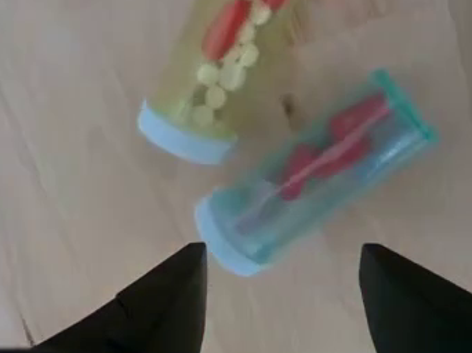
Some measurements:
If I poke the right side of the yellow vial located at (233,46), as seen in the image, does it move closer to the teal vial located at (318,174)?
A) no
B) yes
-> A
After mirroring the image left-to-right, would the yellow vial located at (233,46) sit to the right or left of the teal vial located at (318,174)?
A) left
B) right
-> B
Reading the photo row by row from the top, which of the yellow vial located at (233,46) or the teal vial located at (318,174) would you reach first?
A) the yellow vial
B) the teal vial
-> A
